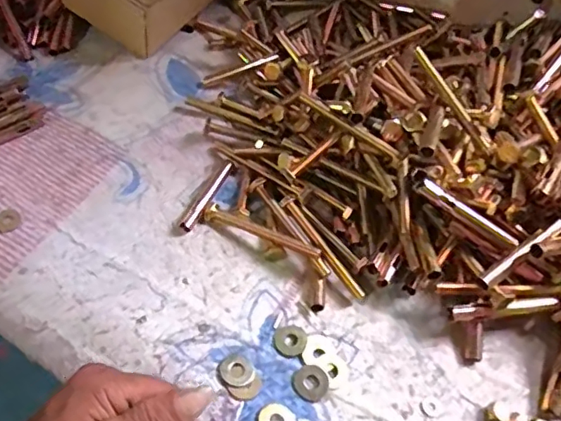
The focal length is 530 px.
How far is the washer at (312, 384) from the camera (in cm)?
38.1
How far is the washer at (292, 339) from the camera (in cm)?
40.2
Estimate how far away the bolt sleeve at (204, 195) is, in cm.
48.0
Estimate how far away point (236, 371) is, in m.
0.383
